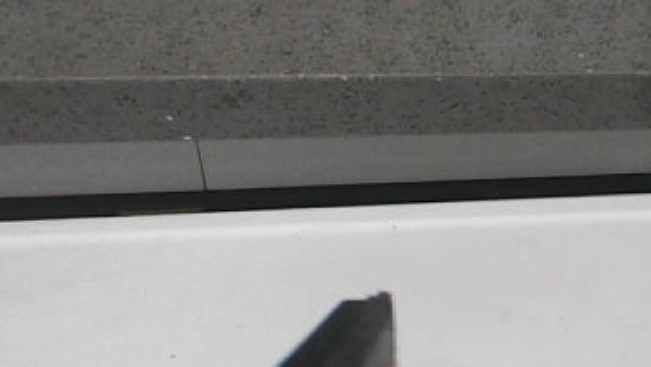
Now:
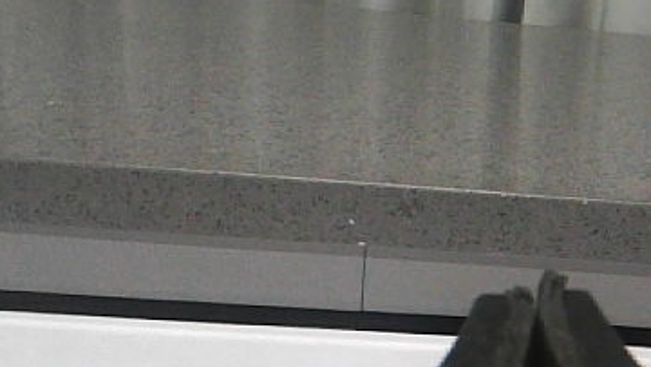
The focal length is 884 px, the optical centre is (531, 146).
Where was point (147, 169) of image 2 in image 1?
out of view
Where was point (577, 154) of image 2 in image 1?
out of view
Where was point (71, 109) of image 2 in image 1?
out of view
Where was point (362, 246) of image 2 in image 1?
[189, 140]
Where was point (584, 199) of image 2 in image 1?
[437, 75]
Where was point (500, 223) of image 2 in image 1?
[344, 105]
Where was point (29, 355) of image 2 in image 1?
out of view
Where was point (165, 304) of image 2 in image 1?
out of view
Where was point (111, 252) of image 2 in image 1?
out of view
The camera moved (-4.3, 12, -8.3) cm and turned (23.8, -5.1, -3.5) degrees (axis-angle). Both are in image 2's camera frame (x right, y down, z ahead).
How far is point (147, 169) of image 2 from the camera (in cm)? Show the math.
Match in image 1: out of view, so can't triangulate
Estimated depth ≈ 51.0 cm
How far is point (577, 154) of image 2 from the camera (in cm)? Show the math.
Match in image 1: out of view, so can't triangulate
Estimated depth ≈ 60.9 cm
